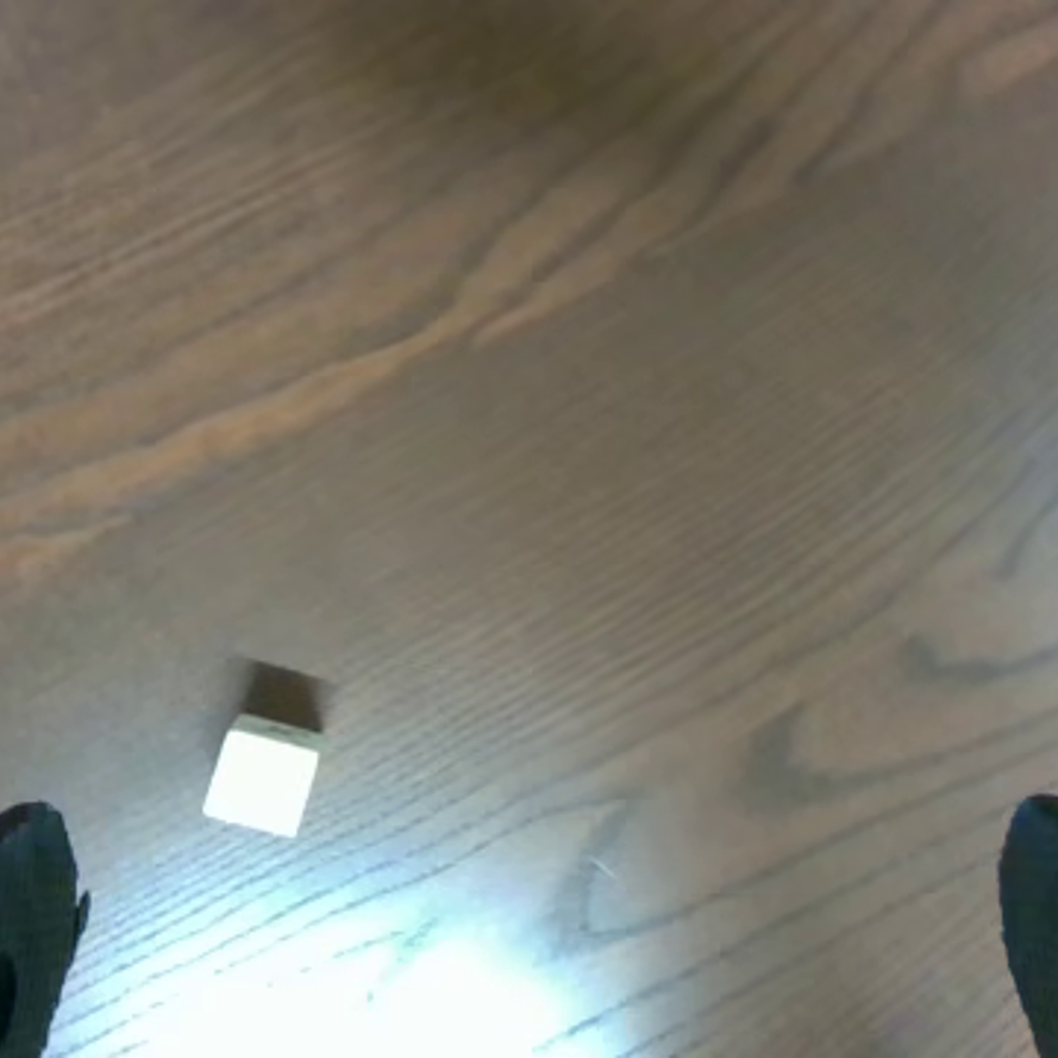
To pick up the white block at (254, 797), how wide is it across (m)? 0.03m.
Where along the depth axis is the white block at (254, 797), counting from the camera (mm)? 313mm.
